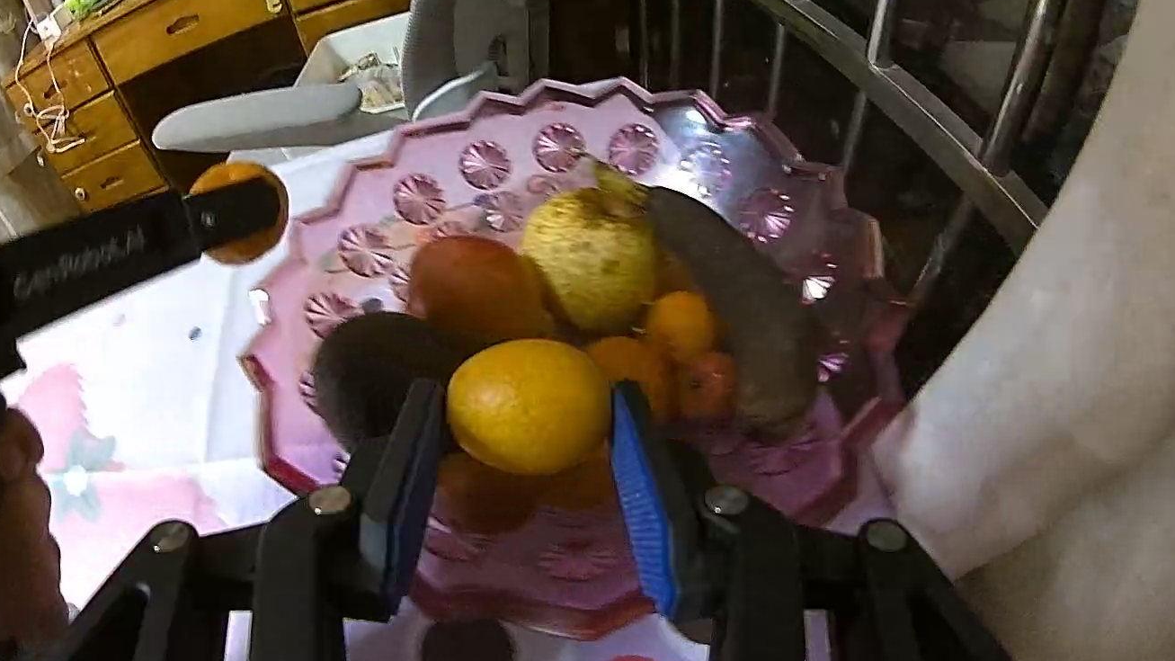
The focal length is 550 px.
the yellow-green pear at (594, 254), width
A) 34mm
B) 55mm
B
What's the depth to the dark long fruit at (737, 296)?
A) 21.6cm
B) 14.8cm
A
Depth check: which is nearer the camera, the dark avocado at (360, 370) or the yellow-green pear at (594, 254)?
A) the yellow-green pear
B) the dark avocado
B
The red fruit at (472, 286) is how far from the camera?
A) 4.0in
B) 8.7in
B
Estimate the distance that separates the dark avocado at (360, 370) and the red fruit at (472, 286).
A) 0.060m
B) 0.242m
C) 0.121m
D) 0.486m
A
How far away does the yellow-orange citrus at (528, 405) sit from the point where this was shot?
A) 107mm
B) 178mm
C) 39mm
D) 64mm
A
